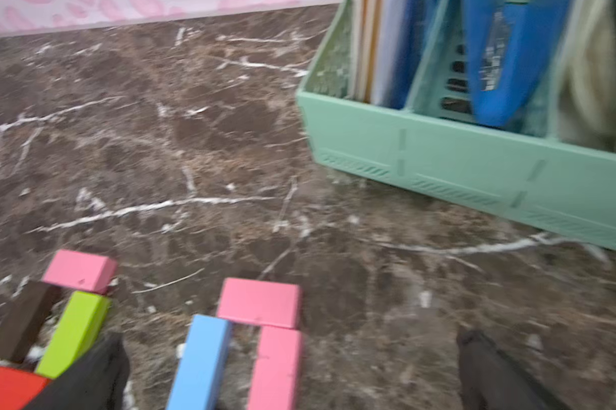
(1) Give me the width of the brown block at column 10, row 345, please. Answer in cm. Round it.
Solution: 3
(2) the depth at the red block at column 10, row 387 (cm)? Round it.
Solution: 27
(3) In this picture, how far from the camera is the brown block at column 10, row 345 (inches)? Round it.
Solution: 11
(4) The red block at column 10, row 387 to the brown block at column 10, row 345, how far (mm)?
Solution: 33
